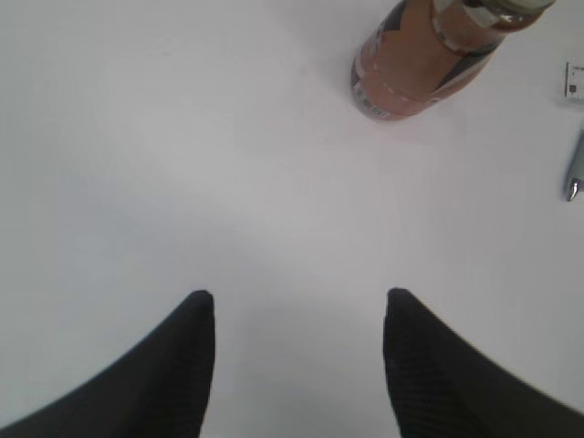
<question>What offset, measured in the gripper's frame, separates the fingertips from the bottle? Measure in centimetres. Roughly is fine.</question>
<answer>right: 6, up: 7, forward: 12</answer>
